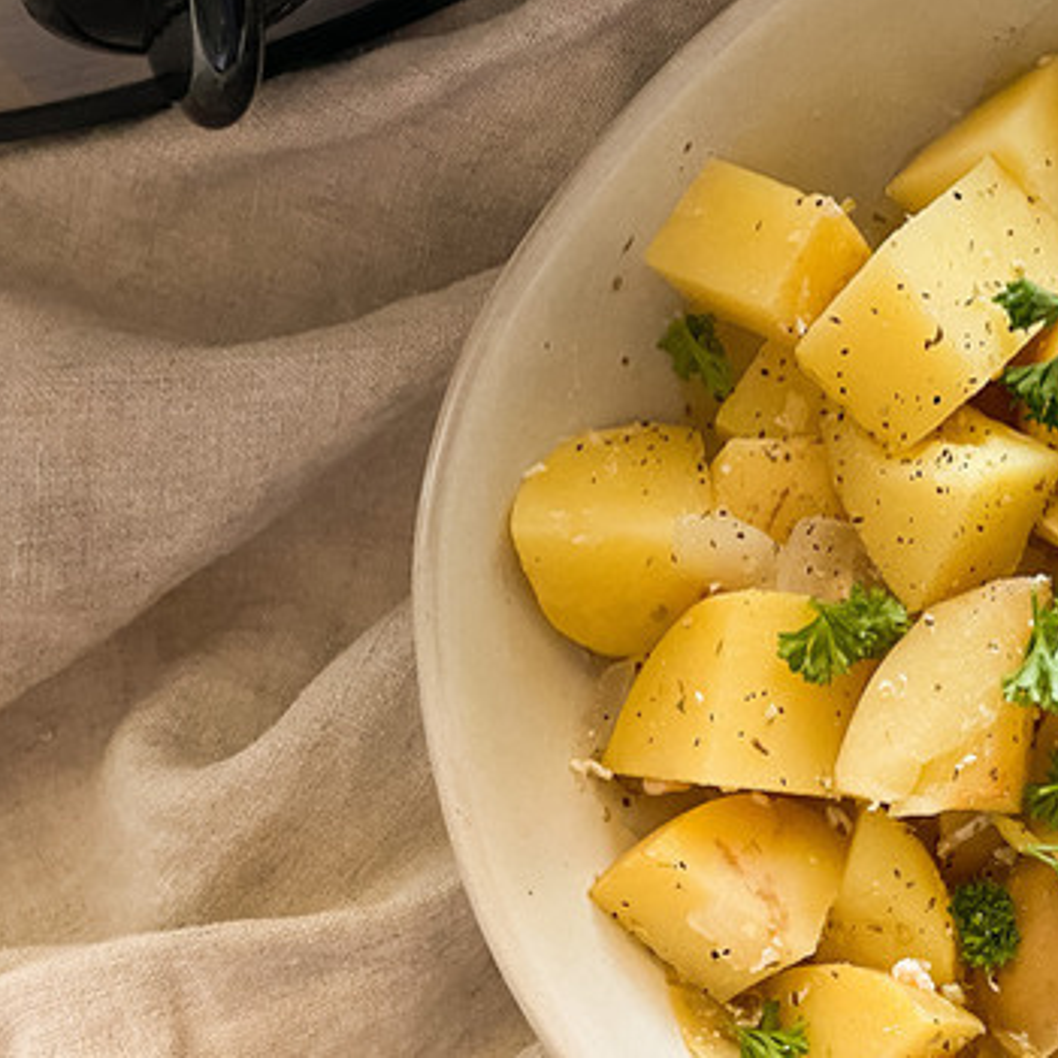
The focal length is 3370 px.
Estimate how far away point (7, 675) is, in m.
0.622
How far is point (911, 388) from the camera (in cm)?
57.6
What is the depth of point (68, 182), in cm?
60.7
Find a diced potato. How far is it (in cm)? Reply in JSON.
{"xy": [935, 306], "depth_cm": 57.6}
